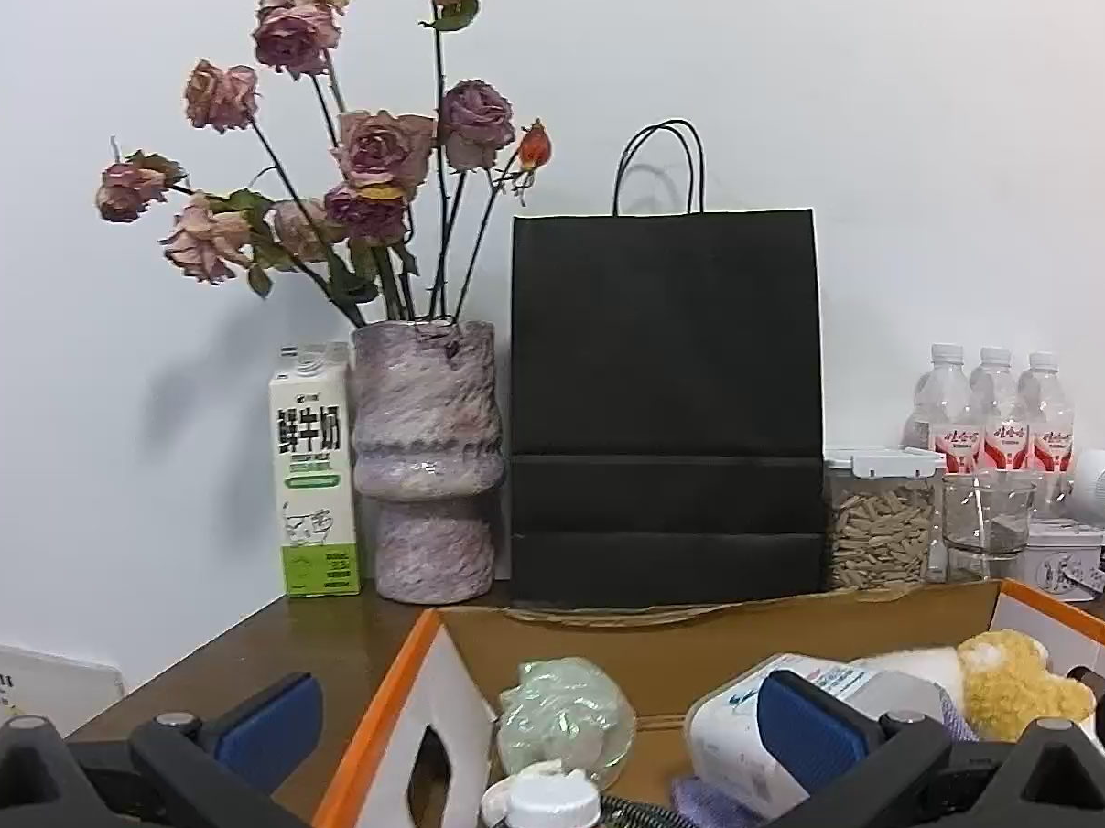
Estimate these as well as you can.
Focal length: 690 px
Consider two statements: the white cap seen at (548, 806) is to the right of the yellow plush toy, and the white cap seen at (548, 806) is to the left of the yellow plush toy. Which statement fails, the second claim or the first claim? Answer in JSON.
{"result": "the first claim"}
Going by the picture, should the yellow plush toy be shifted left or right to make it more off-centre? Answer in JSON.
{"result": "right"}
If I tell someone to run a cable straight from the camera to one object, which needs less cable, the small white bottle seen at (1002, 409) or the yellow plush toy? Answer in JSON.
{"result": "the yellow plush toy"}
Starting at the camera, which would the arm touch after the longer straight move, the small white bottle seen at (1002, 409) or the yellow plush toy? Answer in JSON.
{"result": "the small white bottle"}
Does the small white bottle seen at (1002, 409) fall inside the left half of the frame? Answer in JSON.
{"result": "no"}
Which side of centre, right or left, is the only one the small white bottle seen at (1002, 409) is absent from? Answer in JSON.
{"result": "left"}
